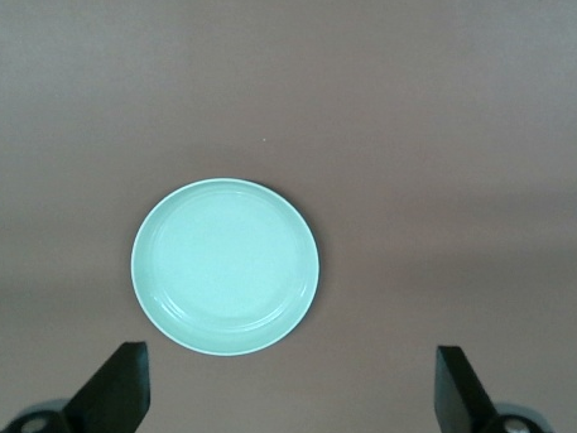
To be level with the plate at (226, 265), the gripper must still advance 375 mm.
Relative to my fingers, the plate at (226, 265) is on my left.
